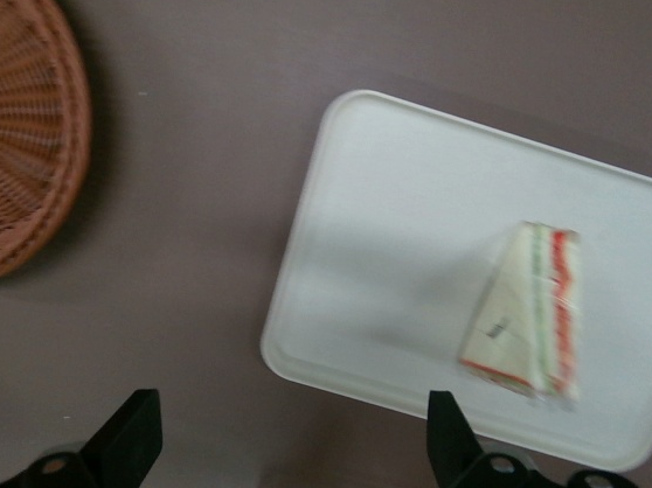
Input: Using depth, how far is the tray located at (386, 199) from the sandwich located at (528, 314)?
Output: 16.2 centimeters
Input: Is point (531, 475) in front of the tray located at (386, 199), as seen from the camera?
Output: Yes
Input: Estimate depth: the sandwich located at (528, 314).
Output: 39.5 centimeters
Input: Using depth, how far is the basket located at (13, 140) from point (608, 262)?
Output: 52.2 centimeters
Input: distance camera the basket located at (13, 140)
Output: 38.8 centimeters
